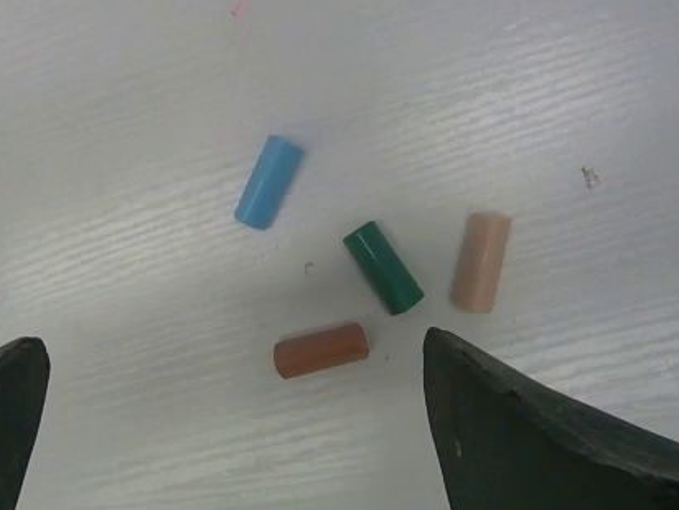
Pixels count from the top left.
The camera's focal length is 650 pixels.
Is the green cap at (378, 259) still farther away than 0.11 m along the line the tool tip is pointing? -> no
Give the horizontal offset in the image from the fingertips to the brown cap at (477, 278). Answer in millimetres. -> right: 75 mm
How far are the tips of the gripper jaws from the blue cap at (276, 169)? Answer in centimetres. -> 8.3 cm
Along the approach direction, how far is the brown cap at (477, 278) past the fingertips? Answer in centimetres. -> 4.6 cm
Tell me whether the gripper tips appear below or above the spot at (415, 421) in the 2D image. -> above
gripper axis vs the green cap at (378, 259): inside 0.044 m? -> no
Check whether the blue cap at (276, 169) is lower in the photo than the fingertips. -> no
